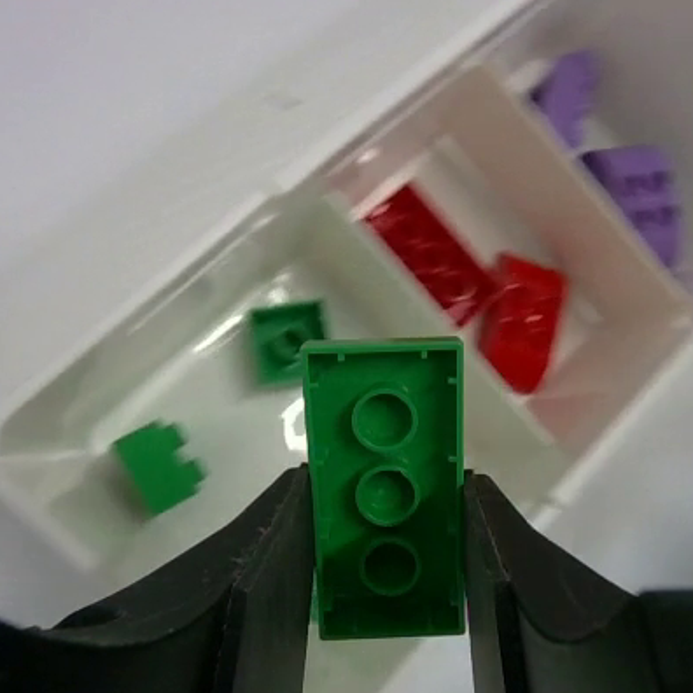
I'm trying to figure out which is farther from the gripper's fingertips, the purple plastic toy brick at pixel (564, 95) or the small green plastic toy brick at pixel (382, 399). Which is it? the purple plastic toy brick
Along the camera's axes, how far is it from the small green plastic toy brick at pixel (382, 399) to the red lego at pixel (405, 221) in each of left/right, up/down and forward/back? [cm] 0 centimetres right, 8 centimetres up and 16 centimetres forward
